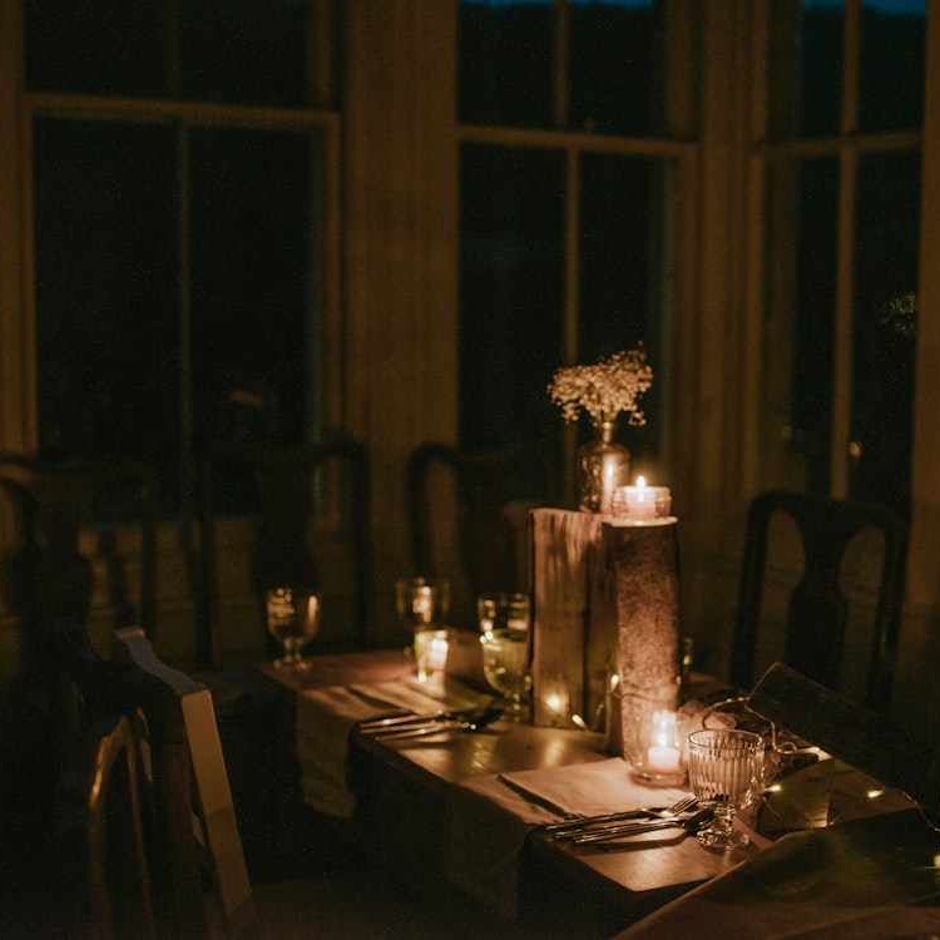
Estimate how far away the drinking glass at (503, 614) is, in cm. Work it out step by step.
Endpoints: (477, 614), (529, 614)
Physical size ≈ 10.1 cm
Size in the image = 529 - 477 = 52 px
Focal length ≈ 1400 px
Depth = focal length * physical size / size in the image = 1400 * 10.1 / 52 = 271.9 cm
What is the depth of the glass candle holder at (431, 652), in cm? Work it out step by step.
Endpoints: (424, 630), (424, 682)
Physical size ≈ 10.3 cm
Size in the image = 682 - 630 = 52 px
Depth = focal length * physical size / size in the image = 1400 * 10.3 / 52 = 277.3 cm
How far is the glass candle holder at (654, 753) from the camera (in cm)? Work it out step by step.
Endpoints: (654, 709), (654, 786)
Physical size ≈ 11.5 cm
Size in the image = 786 - 709 = 77 px
Depth = focal length * physical size / size in the image = 1400 * 11.5 / 77 = 209.1 cm
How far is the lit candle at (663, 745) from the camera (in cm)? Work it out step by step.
Endpoints: (663, 709), (663, 774)
Physical size ≈ 9.6 cm
Size in the image = 774 - 709 = 65 px
Depth = focal length * physical size / size in the image = 1400 * 9.6 / 65 = 206.8 cm
